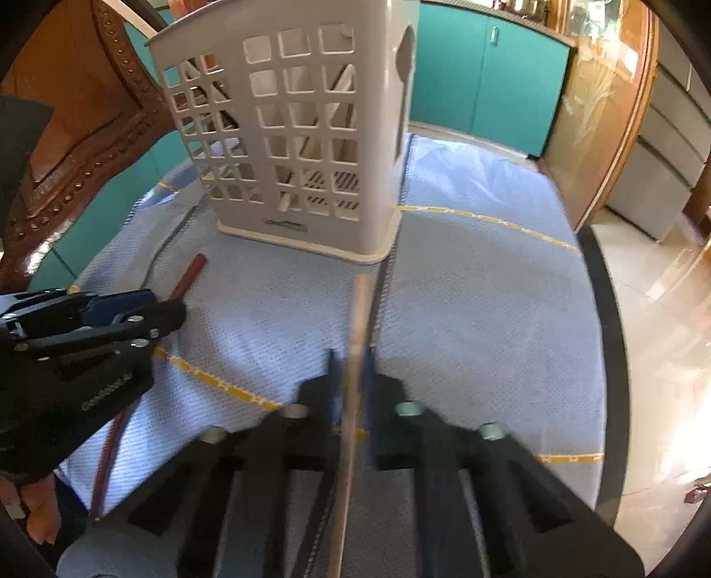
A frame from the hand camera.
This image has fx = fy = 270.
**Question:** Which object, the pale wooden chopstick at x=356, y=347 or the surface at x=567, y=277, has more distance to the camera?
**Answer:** The surface at x=567, y=277.

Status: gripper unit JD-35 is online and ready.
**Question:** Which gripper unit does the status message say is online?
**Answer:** The status message says unit JD-35 is online.

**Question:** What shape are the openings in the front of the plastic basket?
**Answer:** Roughly square

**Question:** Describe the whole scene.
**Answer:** A black gripper holds a pale wooden stick over a surface covered in blue-grey fabric with yellow stripes, and a second black gripper at the left is by a reddish-brown stick. A light plastic basket with openings in its sides stands on the surface. Behind it are a carved wooden chair back, teal cabinets and a shiny tiled floor.

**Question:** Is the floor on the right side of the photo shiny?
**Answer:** Yes, the floor on the right is shiny and reflects light.

